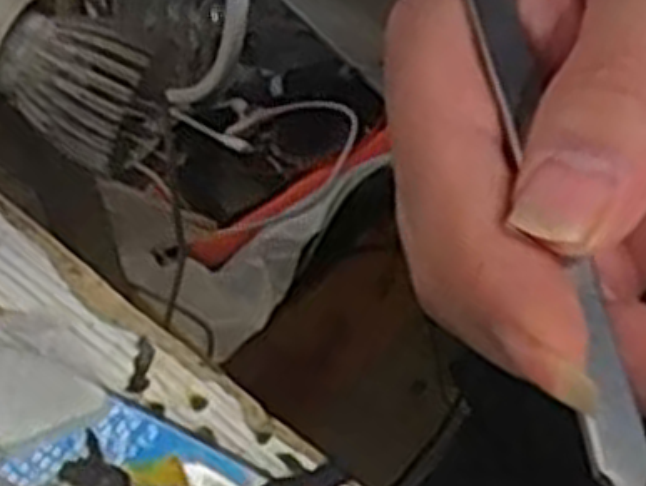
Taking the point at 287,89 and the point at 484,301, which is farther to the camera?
the point at 287,89

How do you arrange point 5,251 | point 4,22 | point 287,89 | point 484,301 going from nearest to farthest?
point 484,301 < point 5,251 < point 4,22 < point 287,89

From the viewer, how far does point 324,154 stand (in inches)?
35.08

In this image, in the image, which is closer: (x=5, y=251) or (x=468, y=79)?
(x=468, y=79)

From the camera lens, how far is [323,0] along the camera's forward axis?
90.1cm

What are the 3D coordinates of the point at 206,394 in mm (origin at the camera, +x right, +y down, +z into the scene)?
(-21, 28, 224)

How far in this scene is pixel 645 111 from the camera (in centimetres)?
20.1

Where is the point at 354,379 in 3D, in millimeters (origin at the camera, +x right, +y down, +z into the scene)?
(27, 116, 1041)

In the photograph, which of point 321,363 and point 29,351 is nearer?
point 29,351

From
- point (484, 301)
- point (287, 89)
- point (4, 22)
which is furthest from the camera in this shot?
point (287, 89)

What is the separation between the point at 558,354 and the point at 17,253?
11.9cm

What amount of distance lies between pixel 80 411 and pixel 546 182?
0.091m

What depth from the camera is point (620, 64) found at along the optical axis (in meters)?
0.204

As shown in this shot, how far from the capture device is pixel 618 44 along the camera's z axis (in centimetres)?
20.5

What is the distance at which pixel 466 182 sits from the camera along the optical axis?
0.200 m

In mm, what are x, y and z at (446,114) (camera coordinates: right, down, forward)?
(21, -22, 213)

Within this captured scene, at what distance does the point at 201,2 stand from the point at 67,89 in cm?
55.3

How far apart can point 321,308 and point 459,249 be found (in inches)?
29.38

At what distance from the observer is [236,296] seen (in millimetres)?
806

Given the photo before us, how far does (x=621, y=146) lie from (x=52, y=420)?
0.109 m

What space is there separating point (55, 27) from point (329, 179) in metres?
0.489

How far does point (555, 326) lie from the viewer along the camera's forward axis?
184 millimetres

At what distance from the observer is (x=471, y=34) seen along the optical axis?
0.225m
